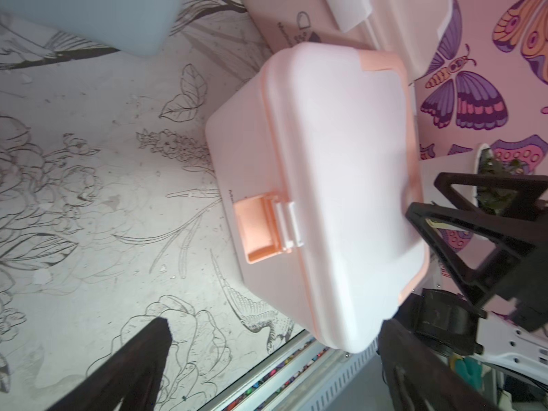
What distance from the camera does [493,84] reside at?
0.490 m

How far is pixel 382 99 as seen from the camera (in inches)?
7.36

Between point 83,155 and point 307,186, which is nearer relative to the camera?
point 307,186

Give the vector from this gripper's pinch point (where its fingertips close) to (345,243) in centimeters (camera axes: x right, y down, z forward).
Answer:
(4.8, -2.5, 6.1)

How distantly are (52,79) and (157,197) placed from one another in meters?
0.116

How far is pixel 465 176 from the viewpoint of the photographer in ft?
0.728

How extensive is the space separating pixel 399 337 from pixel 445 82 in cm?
68.3

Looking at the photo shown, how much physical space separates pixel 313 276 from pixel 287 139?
0.294 ft

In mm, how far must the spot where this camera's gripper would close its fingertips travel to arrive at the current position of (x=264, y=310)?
224

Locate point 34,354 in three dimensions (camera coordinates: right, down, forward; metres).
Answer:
(-0.185, 0.108, 0.181)

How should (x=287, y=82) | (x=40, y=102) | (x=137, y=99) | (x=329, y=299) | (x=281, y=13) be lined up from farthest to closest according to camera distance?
(x=281, y=13)
(x=137, y=99)
(x=40, y=102)
(x=329, y=299)
(x=287, y=82)

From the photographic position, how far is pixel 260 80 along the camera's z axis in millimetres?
152

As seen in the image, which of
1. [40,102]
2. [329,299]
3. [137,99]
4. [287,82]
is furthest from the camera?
[137,99]

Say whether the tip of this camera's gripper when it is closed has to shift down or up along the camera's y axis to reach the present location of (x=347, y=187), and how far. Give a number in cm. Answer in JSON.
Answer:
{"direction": "up", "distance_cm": 6.0}

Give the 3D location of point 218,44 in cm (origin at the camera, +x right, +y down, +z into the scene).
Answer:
(-6.5, -17.5, 26.4)

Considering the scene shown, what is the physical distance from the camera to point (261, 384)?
30.2 centimetres

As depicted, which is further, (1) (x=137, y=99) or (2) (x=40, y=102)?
(1) (x=137, y=99)

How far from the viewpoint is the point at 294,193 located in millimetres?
154

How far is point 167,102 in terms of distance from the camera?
0.768 ft

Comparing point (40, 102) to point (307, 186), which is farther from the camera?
point (40, 102)

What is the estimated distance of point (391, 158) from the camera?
193mm

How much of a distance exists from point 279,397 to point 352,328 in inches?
9.10

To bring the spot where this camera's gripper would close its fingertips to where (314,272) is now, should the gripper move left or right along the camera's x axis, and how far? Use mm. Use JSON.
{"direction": "right", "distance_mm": 27}

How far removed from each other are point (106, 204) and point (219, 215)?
10.5 cm

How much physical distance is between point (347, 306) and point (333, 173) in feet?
0.286

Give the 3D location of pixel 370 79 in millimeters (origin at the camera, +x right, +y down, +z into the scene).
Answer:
(75, -92, 177)

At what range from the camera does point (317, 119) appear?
14.2 centimetres
